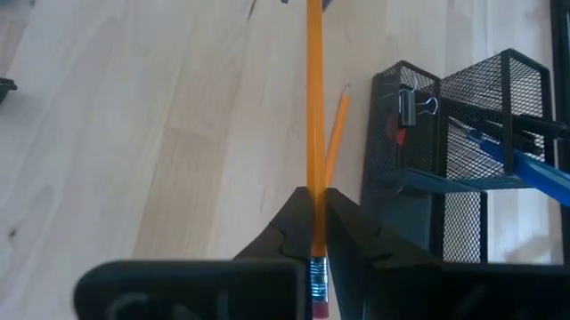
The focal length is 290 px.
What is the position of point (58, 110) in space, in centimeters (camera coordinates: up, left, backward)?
(3.1, 14.2, -17.9)

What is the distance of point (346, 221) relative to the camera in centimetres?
7.6

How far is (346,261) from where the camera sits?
0.213 feet

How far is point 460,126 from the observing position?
10.11 inches

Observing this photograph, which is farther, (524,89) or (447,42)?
(447,42)

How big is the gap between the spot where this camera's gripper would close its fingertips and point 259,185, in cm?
12.3

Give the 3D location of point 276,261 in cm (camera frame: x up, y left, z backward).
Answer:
(-1.3, 0.1, -3.6)

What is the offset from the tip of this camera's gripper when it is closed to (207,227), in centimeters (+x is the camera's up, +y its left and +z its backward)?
(-3.0, 6.6, -9.8)

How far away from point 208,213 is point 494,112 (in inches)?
9.34

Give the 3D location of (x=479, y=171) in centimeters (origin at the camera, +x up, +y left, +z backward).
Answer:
(-1.0, -16.5, -24.1)

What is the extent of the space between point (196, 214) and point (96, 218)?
0.061 meters

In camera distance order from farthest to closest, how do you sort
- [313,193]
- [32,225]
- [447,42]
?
1. [447,42]
2. [32,225]
3. [313,193]

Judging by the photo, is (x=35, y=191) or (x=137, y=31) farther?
(x=137, y=31)

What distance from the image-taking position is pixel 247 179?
0.736ft

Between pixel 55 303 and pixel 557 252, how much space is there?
22.04 inches

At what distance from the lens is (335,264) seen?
73 millimetres

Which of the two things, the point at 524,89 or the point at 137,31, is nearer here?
the point at 137,31

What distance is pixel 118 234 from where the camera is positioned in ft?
0.599

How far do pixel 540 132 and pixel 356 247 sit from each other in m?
0.237

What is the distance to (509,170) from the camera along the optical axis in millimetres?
210

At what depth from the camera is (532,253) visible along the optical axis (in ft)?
1.224

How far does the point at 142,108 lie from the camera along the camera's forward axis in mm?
199

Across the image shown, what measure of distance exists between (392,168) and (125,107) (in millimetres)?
208

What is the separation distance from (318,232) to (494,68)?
24.2 cm

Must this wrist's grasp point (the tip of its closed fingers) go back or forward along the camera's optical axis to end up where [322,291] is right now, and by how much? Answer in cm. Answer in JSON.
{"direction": "back", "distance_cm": 2.1}

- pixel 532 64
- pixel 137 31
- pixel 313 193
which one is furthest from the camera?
pixel 532 64

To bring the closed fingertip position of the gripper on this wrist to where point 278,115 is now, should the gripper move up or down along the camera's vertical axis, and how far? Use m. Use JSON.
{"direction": "up", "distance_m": 0.056}
